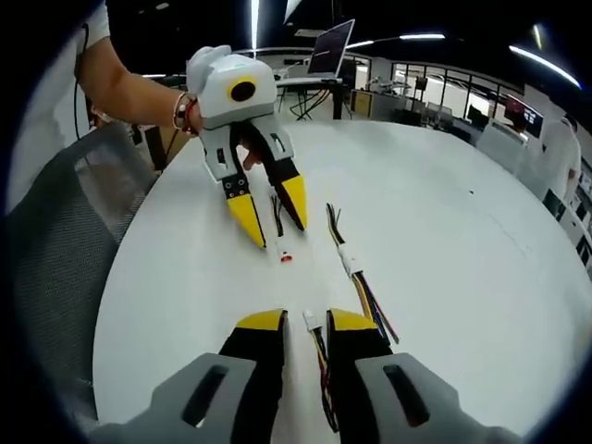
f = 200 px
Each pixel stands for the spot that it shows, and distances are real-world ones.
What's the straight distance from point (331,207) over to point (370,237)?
59 millimetres
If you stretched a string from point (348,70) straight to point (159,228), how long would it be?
6392 millimetres
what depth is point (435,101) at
3779 millimetres
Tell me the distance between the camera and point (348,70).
4358 millimetres
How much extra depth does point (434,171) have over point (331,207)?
101 millimetres
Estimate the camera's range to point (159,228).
203 millimetres
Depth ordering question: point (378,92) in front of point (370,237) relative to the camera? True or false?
false
